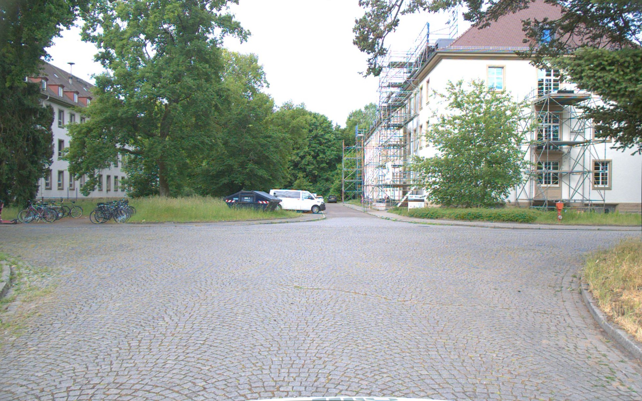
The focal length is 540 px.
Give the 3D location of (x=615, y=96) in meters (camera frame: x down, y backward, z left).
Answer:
(-1.46, -8.20, -4.39)

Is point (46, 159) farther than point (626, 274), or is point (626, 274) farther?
point (46, 159)

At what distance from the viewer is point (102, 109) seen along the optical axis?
4676 cm

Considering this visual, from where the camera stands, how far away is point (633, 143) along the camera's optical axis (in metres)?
11.5

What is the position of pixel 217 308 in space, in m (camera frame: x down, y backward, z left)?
(1.42, -7.26, 1.46)

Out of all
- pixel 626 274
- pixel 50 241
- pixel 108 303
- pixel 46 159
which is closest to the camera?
pixel 108 303

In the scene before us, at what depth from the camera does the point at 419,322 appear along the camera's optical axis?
662cm

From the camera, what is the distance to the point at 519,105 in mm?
35662

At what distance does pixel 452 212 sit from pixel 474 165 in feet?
11.9

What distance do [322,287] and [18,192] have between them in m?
30.7

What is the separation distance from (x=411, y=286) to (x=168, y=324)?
4283mm

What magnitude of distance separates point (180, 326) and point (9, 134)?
3207 centimetres

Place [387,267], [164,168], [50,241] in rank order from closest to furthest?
[387,267]
[50,241]
[164,168]

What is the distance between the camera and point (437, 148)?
39751mm

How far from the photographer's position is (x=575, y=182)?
42167mm

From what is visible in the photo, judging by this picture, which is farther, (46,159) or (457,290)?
(46,159)

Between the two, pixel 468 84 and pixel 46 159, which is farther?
pixel 468 84

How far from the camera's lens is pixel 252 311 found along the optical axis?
7058 mm

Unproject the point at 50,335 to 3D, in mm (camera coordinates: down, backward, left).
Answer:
(1483, -6076, 3100)

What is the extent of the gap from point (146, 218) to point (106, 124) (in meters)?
22.0

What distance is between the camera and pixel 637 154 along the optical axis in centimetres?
1158

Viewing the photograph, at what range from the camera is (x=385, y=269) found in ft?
37.0

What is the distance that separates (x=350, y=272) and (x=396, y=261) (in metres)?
2.31
